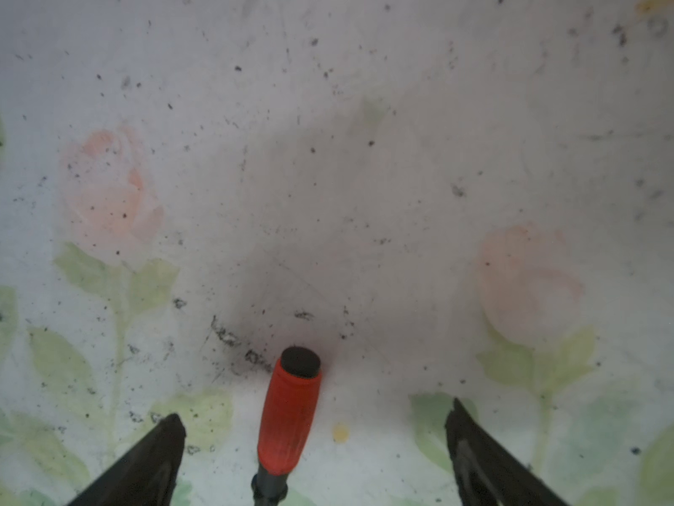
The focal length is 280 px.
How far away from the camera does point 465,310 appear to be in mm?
107

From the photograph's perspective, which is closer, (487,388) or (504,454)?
(504,454)

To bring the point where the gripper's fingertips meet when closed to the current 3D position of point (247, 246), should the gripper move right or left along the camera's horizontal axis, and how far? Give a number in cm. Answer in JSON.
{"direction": "left", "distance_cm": 2.7}

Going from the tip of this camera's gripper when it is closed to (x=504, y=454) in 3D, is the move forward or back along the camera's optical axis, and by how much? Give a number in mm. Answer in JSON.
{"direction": "back", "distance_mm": 18}

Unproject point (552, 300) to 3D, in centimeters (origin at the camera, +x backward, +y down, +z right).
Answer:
(-10.5, 1.6, 7.5)

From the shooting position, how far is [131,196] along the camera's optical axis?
0.105 metres

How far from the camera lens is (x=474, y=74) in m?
0.097

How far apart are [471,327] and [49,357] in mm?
178

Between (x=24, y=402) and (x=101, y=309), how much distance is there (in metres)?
0.064

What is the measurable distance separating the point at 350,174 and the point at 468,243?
47 millimetres

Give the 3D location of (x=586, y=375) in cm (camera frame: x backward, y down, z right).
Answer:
(-10.8, 4.1, 9.0)

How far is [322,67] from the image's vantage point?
98 millimetres

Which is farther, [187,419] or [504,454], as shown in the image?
[187,419]

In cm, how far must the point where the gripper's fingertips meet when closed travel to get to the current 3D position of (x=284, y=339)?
3.2

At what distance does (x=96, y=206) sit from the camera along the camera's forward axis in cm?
10.6

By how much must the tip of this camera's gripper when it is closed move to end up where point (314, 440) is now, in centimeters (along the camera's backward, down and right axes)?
(-2.4, 2.0, -0.1)

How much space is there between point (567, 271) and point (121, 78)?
0.557 ft

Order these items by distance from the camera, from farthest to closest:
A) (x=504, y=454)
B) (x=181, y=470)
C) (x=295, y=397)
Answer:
(x=181, y=470) → (x=295, y=397) → (x=504, y=454)

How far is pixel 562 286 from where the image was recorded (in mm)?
104

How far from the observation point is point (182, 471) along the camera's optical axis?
120 millimetres

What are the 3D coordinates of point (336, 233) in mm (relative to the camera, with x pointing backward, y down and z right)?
(-105, -6, -1)

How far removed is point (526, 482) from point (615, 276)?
0.249 ft

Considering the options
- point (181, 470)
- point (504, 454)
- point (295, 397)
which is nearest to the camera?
point (504, 454)

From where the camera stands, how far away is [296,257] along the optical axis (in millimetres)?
106

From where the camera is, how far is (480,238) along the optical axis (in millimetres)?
103
